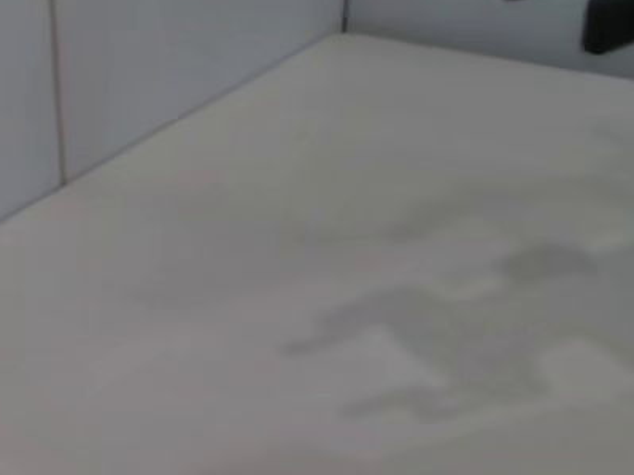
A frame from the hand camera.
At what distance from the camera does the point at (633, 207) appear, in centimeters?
approx. 54.6cm
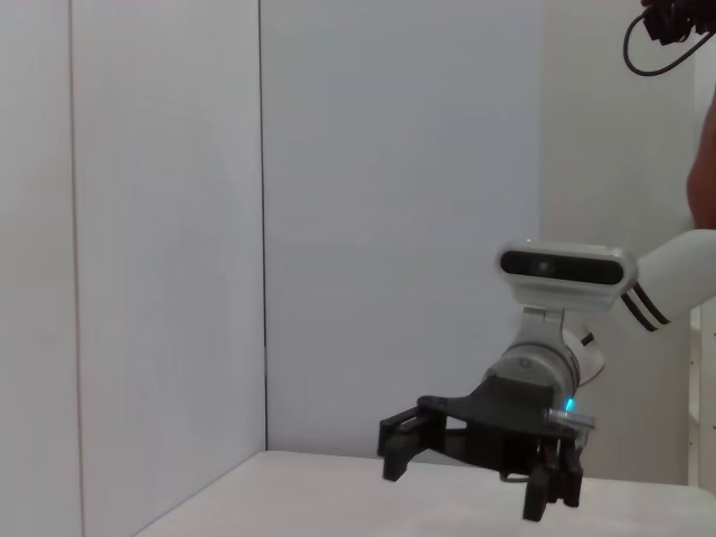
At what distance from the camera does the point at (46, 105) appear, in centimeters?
approx. 56.2cm
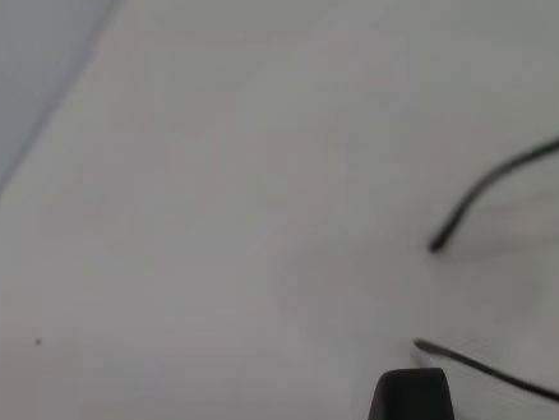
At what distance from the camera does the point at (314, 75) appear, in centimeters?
approx. 39.7cm
